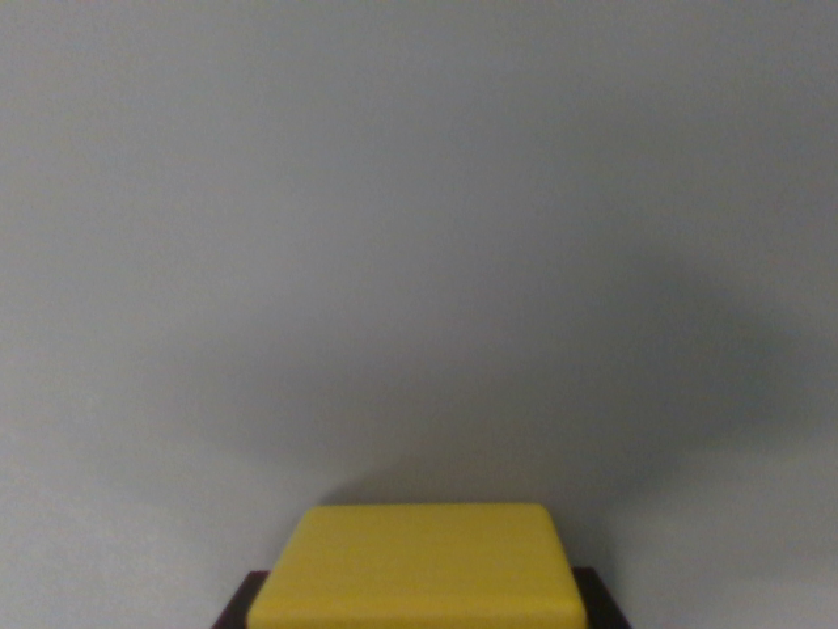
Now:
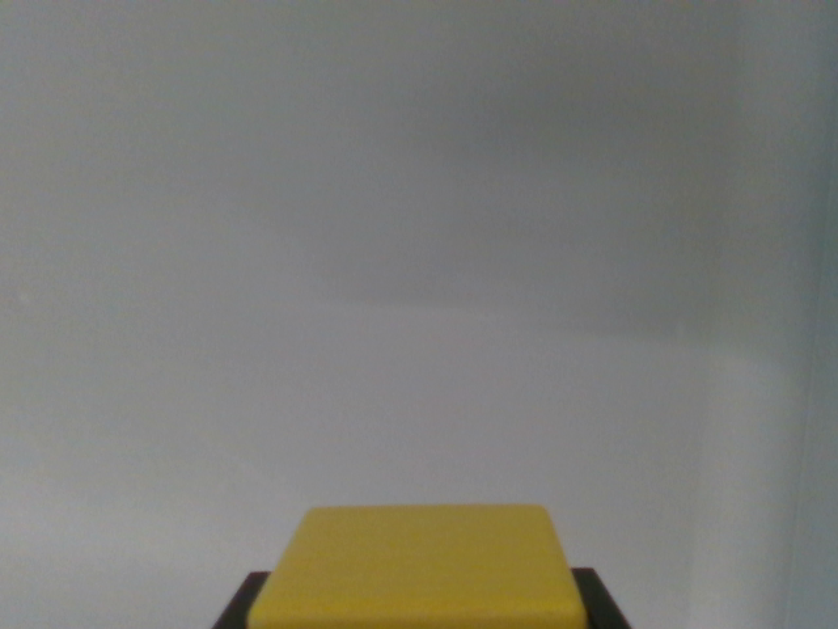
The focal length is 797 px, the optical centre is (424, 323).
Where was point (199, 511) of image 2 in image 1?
[6, 590]
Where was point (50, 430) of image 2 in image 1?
out of view
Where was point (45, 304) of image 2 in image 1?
out of view
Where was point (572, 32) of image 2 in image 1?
out of view
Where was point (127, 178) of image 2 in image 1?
out of view
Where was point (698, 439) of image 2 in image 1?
out of view
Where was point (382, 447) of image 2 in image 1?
[347, 469]
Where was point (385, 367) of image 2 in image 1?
[351, 316]
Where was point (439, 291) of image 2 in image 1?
[453, 166]
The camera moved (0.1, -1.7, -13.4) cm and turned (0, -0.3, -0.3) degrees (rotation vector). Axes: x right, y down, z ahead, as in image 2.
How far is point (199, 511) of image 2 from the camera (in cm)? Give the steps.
In image 1: (6, 590)
Lens distortion: small
With the camera's turn undone = (6, 590) rotated by (0, 0.3, 0.3) degrees = (10, 587)
Parallax in x = 10 − 199 = -189 px
Pixels from centre = 10 − 424 = -414 px
Depth = (focal length × move right − pixels from centre × move ahead) ÷ parallax = (797 × 0.1 − (-414) × (-13.4)) ÷ (-189) = (79.7 − 5547.6) ÷ (-189) = -5467.9 ÷ (-189) = 28.9 cm
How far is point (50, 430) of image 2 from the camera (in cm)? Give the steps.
In image 1: out of view, so can't triangulate
Depth by eye ≈ 28.7 cm
